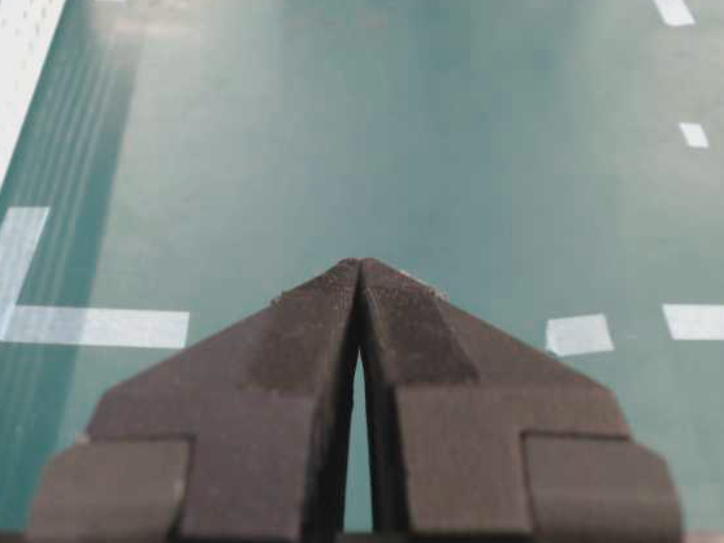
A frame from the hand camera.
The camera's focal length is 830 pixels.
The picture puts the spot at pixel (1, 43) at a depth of 13.7 inches.
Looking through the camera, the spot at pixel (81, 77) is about 16.3 inches away.
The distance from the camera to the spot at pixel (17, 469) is 10.8 inches.
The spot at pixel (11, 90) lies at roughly 14.4 inches from the camera.
